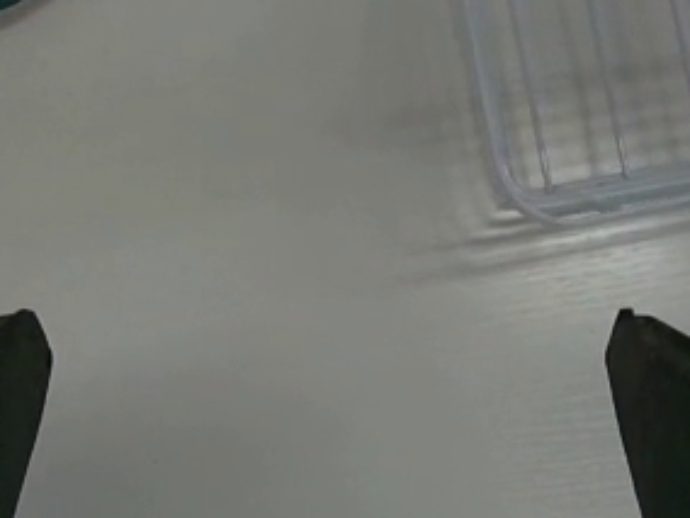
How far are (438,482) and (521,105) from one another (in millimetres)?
148

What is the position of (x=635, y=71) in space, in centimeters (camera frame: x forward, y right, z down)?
(36.5, 11.3, -7.3)

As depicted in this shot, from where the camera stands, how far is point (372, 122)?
1.217 feet

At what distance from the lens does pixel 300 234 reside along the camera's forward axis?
14.59 inches

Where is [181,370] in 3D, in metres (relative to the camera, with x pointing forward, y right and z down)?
(0.371, -0.063, 0.043)

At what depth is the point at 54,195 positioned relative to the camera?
1.239 ft

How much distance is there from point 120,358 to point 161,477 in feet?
0.16

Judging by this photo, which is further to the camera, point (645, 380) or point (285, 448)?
point (285, 448)

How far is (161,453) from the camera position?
0.37 metres

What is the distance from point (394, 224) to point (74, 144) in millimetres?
131

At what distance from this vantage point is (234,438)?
14.50 inches

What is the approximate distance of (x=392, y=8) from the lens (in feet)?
1.22

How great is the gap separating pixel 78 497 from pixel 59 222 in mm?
106

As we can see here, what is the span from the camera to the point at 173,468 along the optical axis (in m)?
0.37

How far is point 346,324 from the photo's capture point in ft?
1.21

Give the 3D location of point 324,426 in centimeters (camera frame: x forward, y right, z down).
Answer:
(36.6, -0.8, 6.3)

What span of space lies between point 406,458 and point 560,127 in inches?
5.49

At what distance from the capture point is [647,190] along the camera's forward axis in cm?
36.2

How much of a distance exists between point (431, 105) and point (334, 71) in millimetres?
41

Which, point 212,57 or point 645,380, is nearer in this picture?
point 645,380
